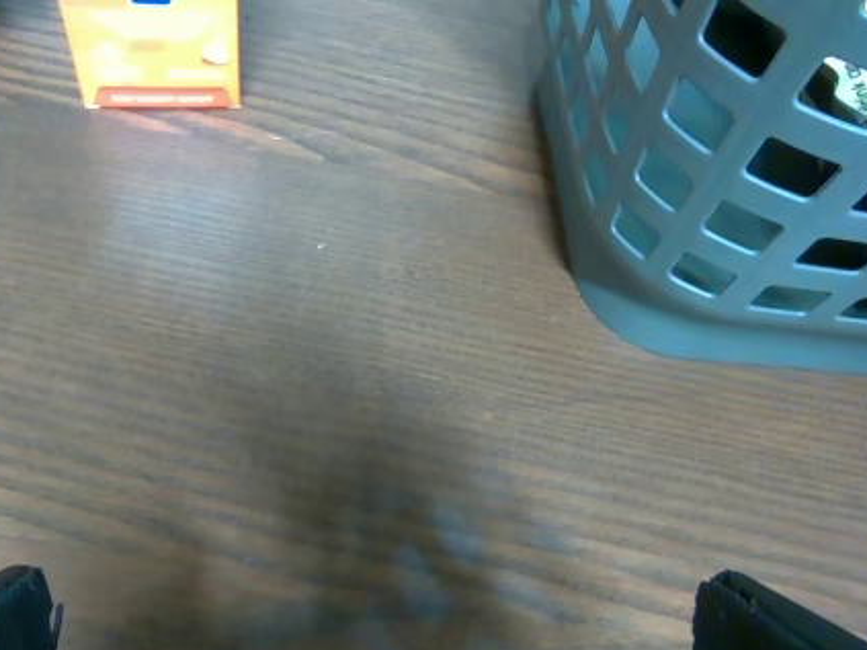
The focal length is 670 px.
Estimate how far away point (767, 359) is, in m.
0.261
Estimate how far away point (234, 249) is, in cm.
25.6
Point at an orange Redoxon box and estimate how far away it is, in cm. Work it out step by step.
Position in the image: (154, 48)
Edge pixels: (72, 54), (238, 54)
Apparent size = 238 - 72 = 166 px
Physical size ~ 6.6 cm
Distance = focal length * physical size / apparent size = 670 * 6.6 / 166 = 26.6 cm
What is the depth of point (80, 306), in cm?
23.2
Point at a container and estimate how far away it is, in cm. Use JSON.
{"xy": [751, 236], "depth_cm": 21.5}
